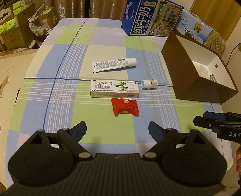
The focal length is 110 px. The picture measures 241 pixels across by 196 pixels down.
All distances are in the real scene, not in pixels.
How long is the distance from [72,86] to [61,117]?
9.5 cm

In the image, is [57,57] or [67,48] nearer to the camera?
[57,57]

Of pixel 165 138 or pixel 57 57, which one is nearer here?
pixel 165 138

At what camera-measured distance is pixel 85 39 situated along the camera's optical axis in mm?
413

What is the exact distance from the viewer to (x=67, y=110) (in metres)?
0.259

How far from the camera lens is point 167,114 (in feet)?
0.995

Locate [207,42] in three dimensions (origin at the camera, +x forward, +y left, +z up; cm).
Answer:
(57.6, -67.8, 40.1)

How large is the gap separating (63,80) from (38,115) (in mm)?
126

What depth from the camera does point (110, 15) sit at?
1.229m

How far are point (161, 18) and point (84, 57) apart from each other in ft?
1.377

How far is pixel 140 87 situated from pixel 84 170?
30.8cm

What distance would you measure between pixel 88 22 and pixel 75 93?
1.448ft

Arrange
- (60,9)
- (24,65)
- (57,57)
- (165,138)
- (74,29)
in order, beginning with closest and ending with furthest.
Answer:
1. (165,138)
2. (57,57)
3. (74,29)
4. (24,65)
5. (60,9)

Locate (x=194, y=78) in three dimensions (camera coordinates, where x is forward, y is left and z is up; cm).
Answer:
(25.2, -21.0, 4.7)

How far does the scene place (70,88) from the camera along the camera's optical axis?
0.292m

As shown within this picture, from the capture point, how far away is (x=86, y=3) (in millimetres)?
1049

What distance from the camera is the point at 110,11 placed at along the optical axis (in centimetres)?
117.7

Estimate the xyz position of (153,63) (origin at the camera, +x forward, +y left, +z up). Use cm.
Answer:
(40.3, -13.7, 12.3)

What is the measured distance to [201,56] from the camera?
17.51 inches

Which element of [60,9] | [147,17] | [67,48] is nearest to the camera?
[67,48]

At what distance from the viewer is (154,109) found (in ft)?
0.994

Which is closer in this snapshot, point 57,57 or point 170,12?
point 57,57

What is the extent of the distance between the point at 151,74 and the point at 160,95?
83 mm
